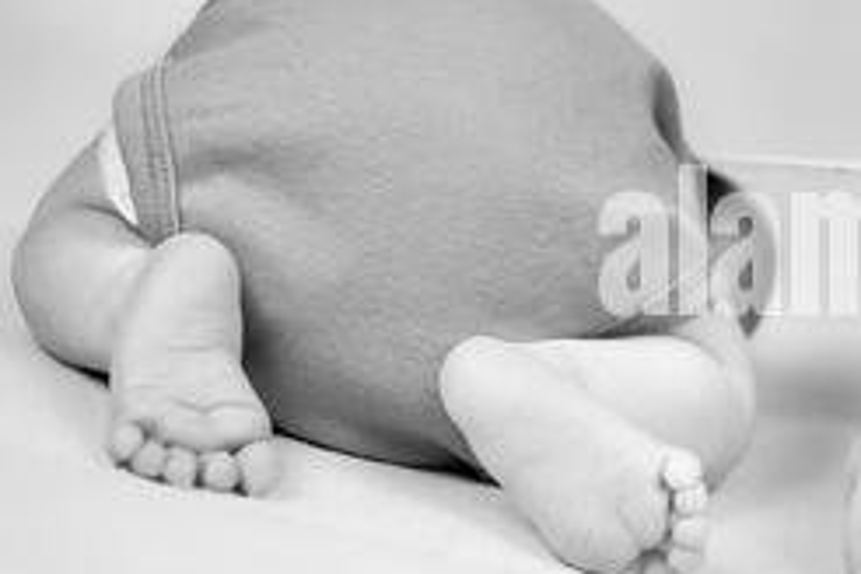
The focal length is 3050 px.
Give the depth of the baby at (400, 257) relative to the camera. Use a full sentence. The scene depth at the baby at (400, 257) is 109.0 cm.
